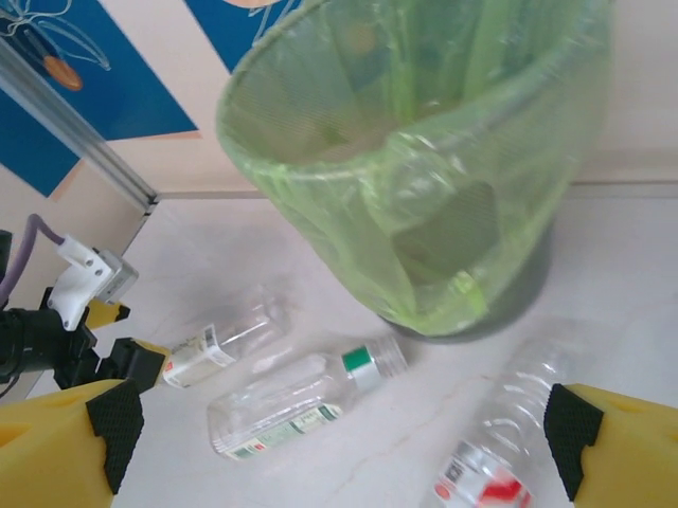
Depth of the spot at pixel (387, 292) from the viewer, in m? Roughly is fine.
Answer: About 0.28 m.
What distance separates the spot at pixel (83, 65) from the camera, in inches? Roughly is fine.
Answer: About 24 in.
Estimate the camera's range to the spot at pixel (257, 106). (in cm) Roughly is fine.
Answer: About 35 cm.
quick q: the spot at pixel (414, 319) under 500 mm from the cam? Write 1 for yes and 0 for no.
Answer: 1
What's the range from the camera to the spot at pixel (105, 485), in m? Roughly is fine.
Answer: About 0.08 m.
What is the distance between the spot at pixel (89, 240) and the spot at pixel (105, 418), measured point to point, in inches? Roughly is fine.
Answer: About 33 in.
